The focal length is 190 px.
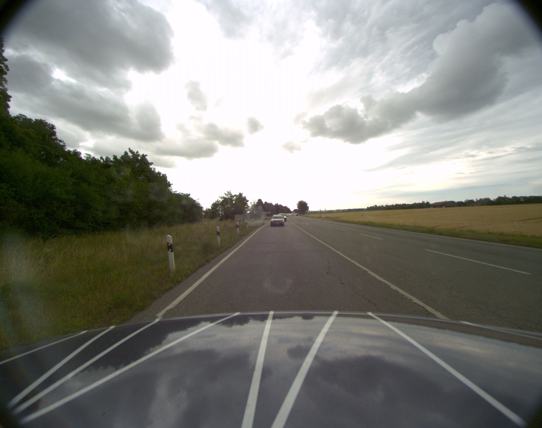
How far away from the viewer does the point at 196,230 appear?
17.0m

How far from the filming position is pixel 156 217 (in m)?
20.4

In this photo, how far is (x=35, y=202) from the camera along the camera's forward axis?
32.9 feet

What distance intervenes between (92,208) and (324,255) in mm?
15739

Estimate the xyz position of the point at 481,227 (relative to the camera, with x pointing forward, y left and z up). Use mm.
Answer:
(15131, -16615, -894)

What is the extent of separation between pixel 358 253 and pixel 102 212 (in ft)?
59.7

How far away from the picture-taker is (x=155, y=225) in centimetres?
2070

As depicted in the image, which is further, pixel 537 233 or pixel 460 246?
pixel 537 233

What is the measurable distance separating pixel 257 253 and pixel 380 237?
8.55 meters

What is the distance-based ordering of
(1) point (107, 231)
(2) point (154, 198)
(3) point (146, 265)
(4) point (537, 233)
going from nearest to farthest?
(3) point (146, 265) < (4) point (537, 233) < (1) point (107, 231) < (2) point (154, 198)

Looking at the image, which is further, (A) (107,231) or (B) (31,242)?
(A) (107,231)

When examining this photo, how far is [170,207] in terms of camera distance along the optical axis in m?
21.4

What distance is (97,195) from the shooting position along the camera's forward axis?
41.3ft

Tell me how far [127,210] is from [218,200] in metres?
48.6

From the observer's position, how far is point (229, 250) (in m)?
8.99

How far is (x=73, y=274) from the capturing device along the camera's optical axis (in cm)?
521

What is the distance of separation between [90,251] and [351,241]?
40.1 feet

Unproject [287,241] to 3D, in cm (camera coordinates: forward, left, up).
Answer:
(1107, -91, -149)

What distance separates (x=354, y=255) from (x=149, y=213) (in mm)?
19330

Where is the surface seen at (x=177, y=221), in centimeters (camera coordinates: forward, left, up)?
(2469, 1229, -67)

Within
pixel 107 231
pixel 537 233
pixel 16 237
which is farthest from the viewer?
pixel 107 231

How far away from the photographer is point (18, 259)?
22.1 feet

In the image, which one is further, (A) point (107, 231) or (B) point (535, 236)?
(A) point (107, 231)
